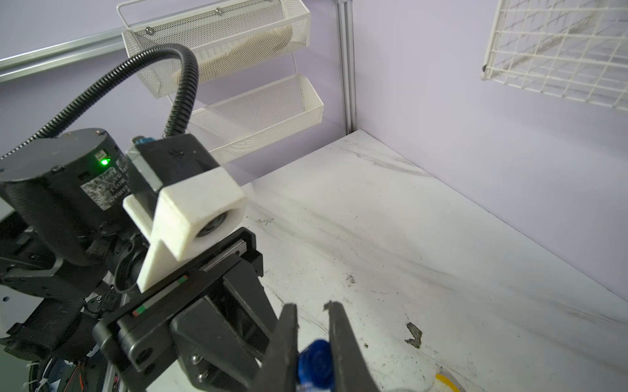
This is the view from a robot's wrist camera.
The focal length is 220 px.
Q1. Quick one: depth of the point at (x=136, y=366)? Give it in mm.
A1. Estimated at 111 mm.

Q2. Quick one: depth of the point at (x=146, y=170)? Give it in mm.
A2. Estimated at 89 mm.

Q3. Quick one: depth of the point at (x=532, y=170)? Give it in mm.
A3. Estimated at 348 mm.

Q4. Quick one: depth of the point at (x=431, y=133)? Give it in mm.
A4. Estimated at 499 mm.

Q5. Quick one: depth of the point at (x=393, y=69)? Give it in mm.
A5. Estimated at 527 mm.

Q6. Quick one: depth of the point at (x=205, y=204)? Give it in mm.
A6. Estimated at 91 mm.

